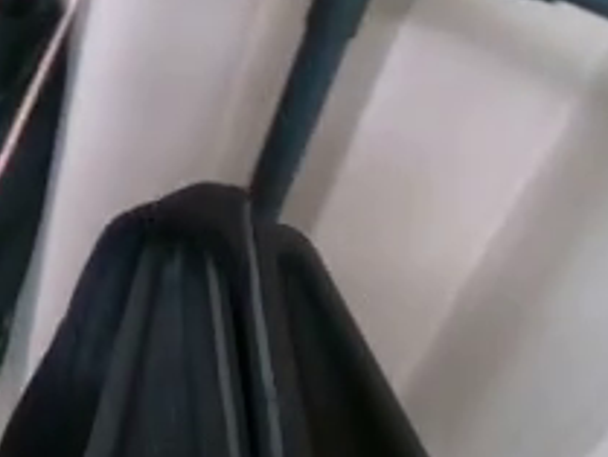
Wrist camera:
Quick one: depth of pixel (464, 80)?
61.7 cm
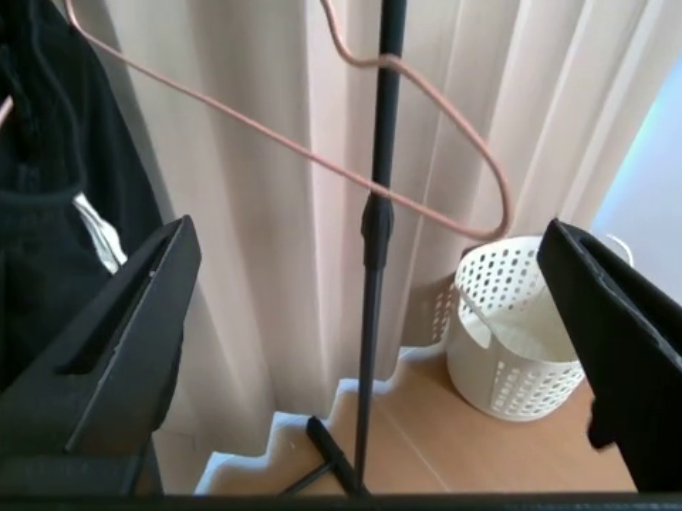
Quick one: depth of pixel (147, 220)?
49.0 cm
